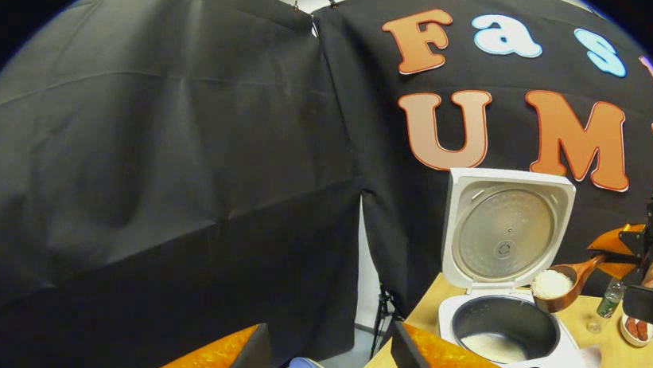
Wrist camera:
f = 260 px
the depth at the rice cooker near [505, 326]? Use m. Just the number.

0.340

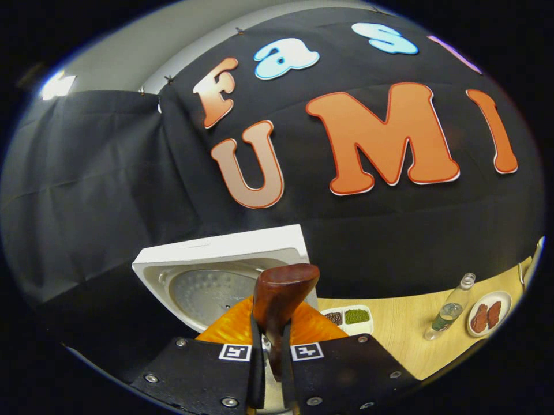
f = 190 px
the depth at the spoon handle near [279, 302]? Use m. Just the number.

0.082

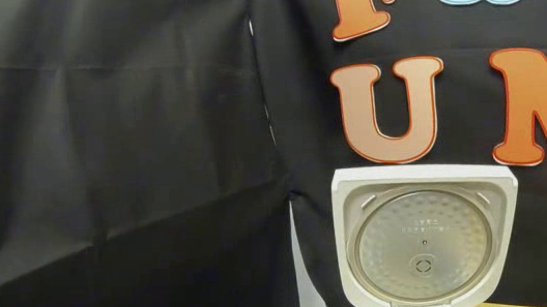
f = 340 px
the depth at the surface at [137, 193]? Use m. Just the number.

0.664

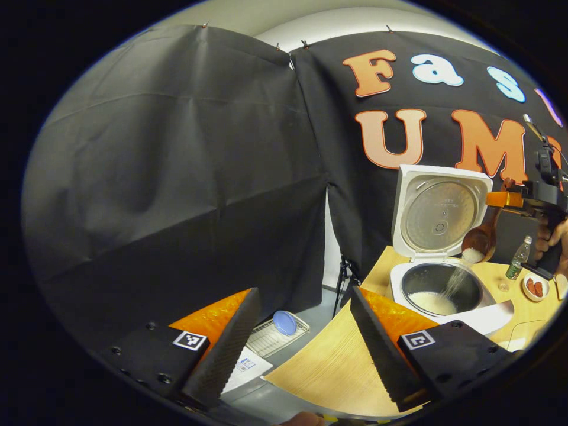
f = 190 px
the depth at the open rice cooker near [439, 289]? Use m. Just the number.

0.338

